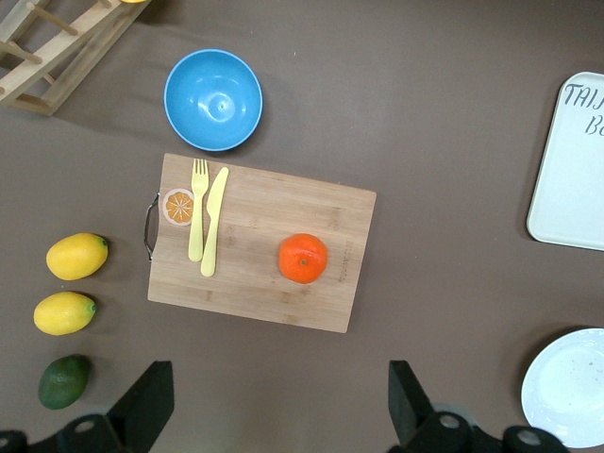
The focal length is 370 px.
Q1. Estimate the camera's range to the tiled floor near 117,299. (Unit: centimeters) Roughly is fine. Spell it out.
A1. Not in the image

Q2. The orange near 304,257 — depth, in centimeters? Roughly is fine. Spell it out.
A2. Fifty-three centimetres

